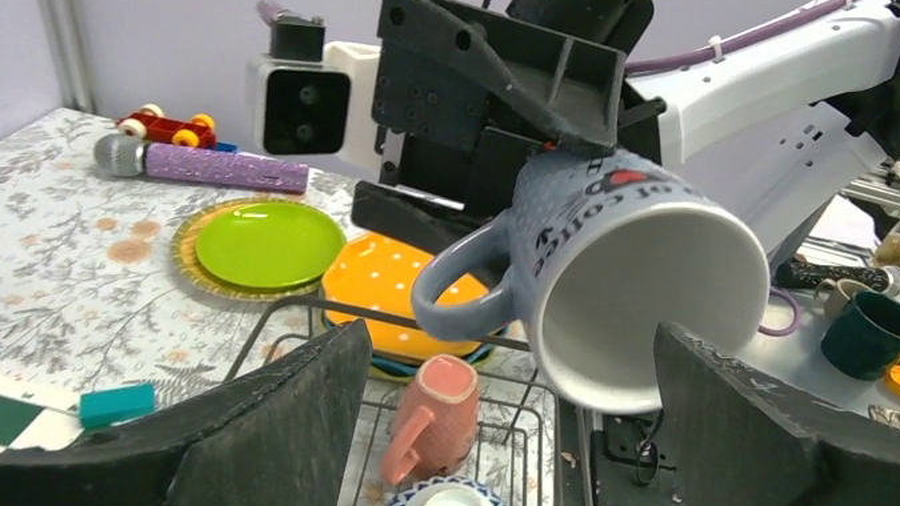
[request] Is my hand nearer to the grey mug @ (631, 256) or to the teal block @ (110, 406)?
[reply] The grey mug.
[request] State the distance between the gripper fingertips and the rack @ (510, 462).
[reply] 40.1 centimeters.
